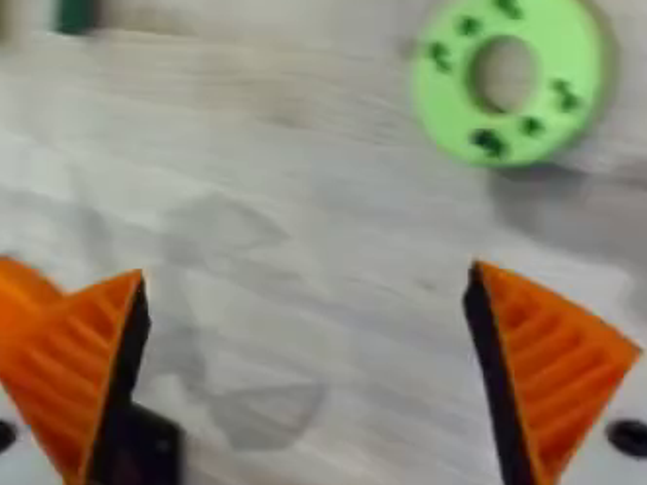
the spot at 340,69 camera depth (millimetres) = 408
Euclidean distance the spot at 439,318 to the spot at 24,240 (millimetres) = 377
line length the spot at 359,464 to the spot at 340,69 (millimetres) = 249
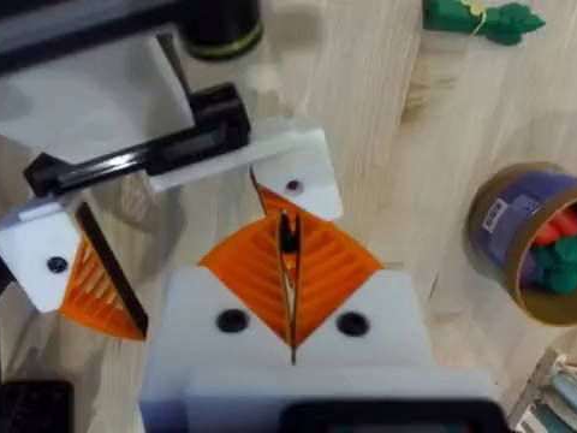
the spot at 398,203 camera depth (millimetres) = 449
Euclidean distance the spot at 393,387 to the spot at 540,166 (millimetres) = 435
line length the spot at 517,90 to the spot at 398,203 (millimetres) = 155
